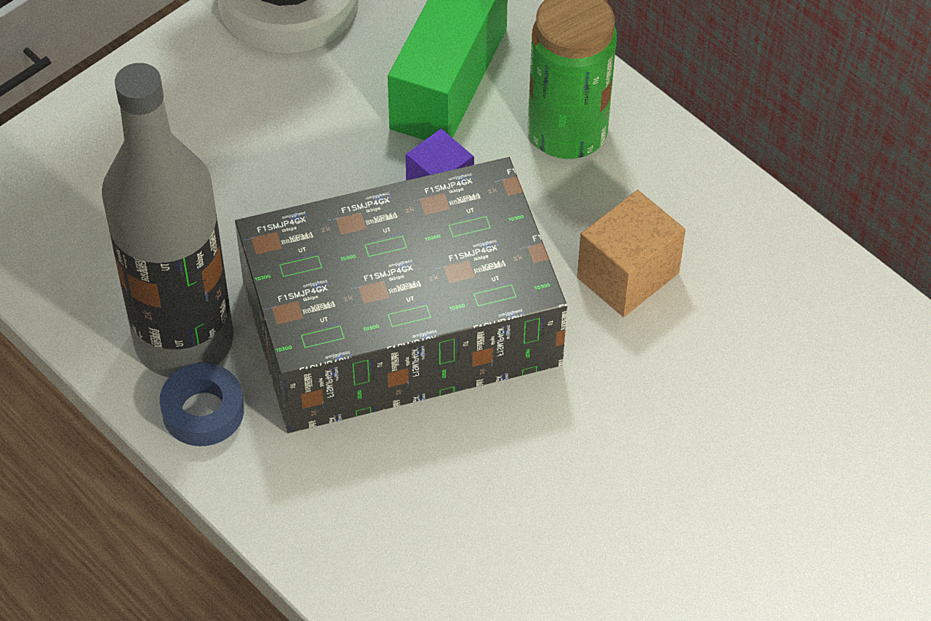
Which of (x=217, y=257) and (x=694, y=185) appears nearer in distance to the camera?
(x=217, y=257)

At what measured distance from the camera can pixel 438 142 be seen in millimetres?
1764

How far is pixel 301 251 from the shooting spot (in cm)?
165.0

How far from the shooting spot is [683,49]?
7.918 ft

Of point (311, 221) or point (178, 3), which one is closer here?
point (311, 221)

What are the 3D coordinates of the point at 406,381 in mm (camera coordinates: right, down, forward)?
(-43, 52, 1646)

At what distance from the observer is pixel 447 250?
5.418 ft

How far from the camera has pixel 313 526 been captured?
1.615 meters

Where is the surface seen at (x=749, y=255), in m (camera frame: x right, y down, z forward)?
(0.221, -0.043, 1.751)

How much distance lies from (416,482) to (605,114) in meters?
0.345

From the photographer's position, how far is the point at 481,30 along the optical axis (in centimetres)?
179.4

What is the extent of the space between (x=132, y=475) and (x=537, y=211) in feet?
3.237

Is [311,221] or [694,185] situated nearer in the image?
[311,221]

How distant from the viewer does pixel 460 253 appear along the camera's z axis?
5.414 ft

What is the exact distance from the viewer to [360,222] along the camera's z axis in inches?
65.57

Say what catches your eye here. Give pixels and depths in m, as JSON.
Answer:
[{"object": "box", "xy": [401, 294], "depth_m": 1.629}]

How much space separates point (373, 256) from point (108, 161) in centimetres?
27.7

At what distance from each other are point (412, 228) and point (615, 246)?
15.4 centimetres
